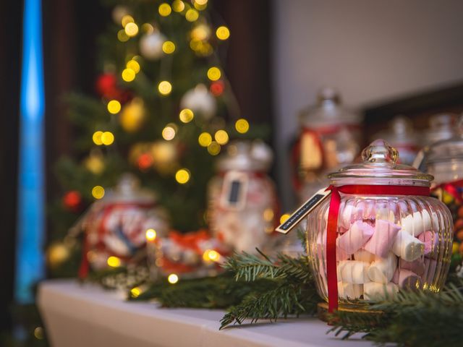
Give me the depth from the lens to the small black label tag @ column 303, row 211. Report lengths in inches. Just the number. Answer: 32.8
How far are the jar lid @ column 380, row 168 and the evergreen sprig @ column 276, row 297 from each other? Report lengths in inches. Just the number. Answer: 6.6
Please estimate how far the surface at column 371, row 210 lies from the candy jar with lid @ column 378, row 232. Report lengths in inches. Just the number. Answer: 1.0
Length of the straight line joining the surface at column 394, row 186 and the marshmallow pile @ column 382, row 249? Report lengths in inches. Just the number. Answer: 2.5
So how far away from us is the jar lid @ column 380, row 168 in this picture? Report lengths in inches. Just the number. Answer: 31.6
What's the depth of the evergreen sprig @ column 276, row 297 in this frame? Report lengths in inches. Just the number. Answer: 33.9
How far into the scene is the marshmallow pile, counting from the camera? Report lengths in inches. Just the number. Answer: 30.4
